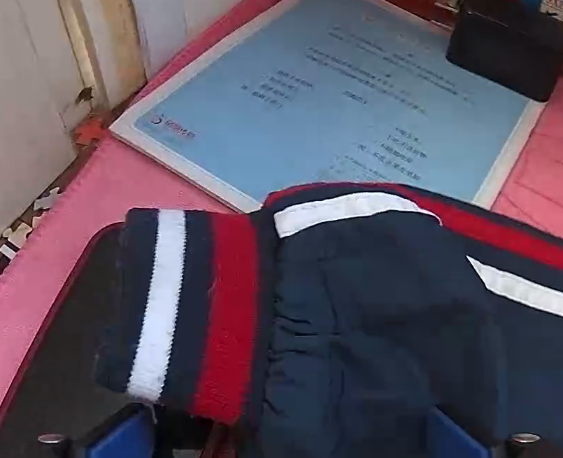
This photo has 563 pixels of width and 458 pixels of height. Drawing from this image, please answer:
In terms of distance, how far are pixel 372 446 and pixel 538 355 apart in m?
0.080

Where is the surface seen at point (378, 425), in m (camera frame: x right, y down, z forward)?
(0.026, 0.052, 0.131)

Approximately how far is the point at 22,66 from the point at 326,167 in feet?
0.449

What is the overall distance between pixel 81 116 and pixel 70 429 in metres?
0.144

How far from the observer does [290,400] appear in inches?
4.88

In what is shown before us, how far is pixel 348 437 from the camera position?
0.130m

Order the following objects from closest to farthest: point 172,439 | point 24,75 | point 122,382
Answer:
point 122,382
point 172,439
point 24,75

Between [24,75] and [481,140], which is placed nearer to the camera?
[24,75]

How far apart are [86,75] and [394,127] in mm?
145

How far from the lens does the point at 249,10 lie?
0.944 ft

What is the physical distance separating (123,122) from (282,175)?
8.2cm

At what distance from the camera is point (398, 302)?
0.134m

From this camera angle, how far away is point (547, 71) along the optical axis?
25.4 centimetres

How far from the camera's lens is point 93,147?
0.243m

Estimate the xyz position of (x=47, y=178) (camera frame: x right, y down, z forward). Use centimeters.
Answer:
(-10.9, -2.6, 22.8)

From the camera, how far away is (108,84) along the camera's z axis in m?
0.238

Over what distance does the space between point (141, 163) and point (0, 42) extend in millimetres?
84

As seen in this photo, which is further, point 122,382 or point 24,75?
point 24,75

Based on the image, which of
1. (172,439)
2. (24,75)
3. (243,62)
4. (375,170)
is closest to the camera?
(172,439)

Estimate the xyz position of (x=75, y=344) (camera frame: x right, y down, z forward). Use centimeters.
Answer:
(-7.4, 3.9, 17.2)

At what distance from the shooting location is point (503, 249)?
0.616 feet

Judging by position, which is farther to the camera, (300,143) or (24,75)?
(300,143)

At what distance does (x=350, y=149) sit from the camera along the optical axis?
9.10 inches
